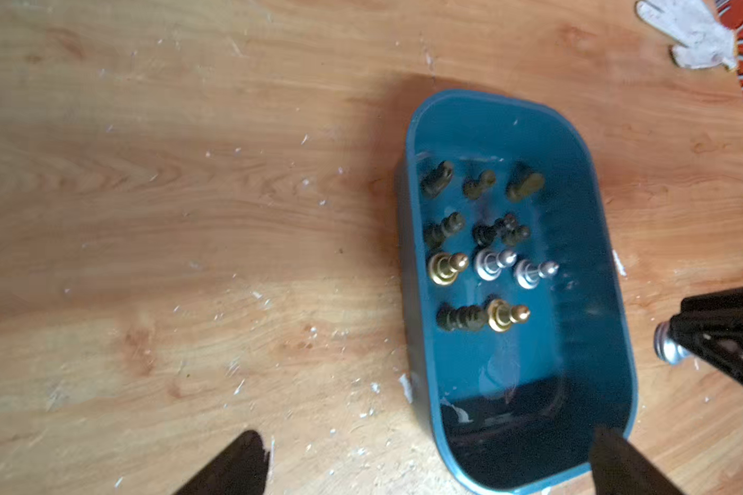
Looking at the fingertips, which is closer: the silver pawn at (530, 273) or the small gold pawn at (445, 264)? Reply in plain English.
Of the silver pawn at (530, 273) and the small gold pawn at (445, 264), the manipulator's fingertips sit nearer to the small gold pawn.
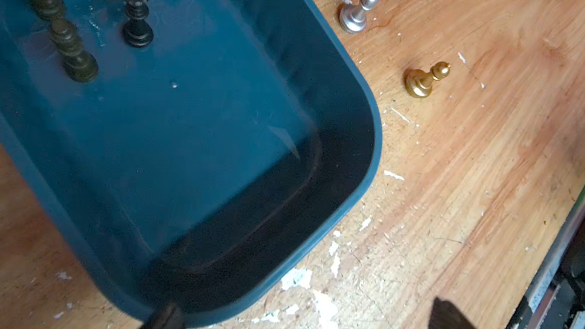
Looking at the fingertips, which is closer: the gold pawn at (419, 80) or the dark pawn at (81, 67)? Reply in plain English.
Of the gold pawn at (419, 80) and the dark pawn at (81, 67), the manipulator's fingertips sit nearer to the dark pawn.
